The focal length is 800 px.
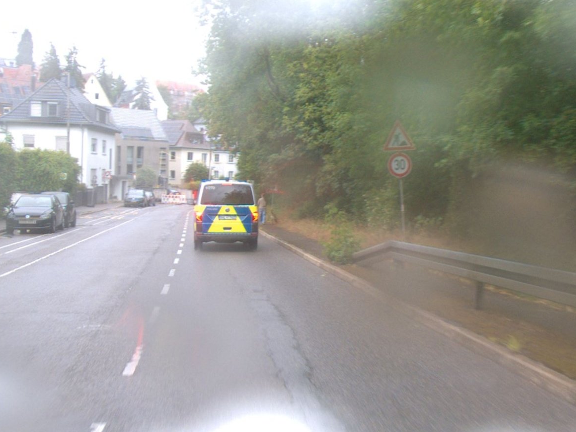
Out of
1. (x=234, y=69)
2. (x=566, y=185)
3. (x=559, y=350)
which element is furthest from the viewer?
(x=234, y=69)

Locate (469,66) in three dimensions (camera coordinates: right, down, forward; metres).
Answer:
(3.75, -2.95, 16.27)

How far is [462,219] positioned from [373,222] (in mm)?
4316

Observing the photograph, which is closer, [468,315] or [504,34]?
[468,315]

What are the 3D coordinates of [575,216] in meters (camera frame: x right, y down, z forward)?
(5.63, 0.01, 15.30)

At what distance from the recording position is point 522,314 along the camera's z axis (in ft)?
31.7

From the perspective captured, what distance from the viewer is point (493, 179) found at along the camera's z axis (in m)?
17.5

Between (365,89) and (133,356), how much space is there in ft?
67.4

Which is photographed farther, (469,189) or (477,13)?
(469,189)

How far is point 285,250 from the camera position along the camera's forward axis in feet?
77.1

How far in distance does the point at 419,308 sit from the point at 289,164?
25587 millimetres

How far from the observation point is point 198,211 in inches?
884

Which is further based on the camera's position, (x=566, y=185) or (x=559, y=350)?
(x=566, y=185)

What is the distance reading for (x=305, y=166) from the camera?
3579 centimetres

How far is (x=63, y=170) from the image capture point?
53531 millimetres

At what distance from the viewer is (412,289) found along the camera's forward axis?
12244 mm

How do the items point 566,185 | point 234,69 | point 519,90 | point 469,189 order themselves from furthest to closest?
point 234,69 > point 469,189 > point 519,90 > point 566,185

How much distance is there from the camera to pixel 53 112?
3128 inches

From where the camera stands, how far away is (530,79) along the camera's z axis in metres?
13.9

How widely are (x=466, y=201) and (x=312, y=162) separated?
14.8 meters

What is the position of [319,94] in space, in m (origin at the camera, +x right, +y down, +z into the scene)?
(1.12, -4.17, 28.58)

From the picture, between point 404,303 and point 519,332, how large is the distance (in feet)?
9.48

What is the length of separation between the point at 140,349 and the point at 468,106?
8432 mm
